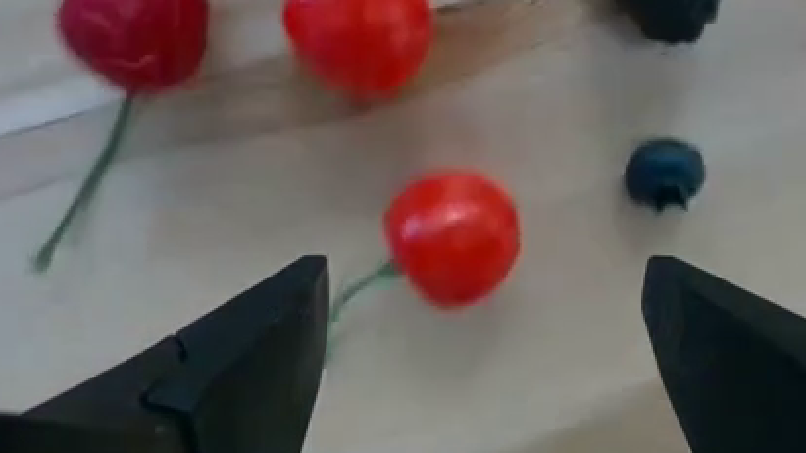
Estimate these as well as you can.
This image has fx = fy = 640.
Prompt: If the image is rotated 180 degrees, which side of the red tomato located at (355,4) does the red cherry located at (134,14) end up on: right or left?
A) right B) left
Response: A

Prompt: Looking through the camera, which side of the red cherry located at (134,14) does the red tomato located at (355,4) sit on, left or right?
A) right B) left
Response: A

